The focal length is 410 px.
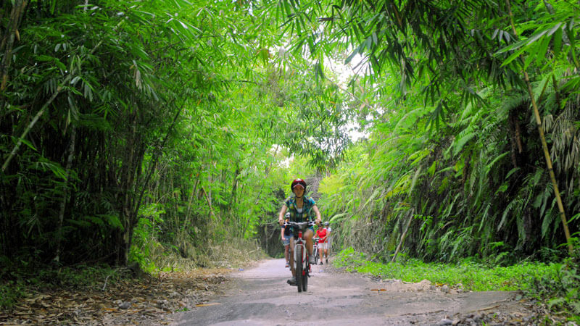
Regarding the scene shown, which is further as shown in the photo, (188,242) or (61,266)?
(188,242)

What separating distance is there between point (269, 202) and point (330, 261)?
10.3 meters

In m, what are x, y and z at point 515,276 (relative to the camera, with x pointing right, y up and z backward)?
(2.62, -1.32, -4.78)

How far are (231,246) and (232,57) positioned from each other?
10.8 metres

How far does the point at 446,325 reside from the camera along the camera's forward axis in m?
3.22

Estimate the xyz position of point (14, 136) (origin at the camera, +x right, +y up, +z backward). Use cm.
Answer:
(-262, 25, -392)

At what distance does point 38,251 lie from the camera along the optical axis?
4.70 meters

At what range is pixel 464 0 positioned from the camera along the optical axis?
139 inches

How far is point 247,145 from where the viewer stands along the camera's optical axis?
1521cm

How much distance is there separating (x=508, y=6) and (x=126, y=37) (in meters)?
3.75

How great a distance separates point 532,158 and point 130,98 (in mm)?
5707

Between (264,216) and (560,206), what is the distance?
26.4 metres

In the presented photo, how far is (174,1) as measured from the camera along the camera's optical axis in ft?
13.6

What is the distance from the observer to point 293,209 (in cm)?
679

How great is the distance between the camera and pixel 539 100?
545cm

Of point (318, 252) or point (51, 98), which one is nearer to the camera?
point (51, 98)

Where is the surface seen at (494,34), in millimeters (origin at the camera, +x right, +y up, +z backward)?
(1684, 1058, -3381)

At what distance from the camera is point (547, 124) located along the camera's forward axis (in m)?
5.29

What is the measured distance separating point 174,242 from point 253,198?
10469mm

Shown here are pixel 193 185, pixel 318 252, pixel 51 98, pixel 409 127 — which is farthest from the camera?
pixel 318 252

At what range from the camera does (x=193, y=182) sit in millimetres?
11781

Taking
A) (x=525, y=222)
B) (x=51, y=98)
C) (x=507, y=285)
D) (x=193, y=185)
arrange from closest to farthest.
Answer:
(x=51, y=98)
(x=507, y=285)
(x=525, y=222)
(x=193, y=185)

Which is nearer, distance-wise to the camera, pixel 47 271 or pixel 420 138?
pixel 47 271
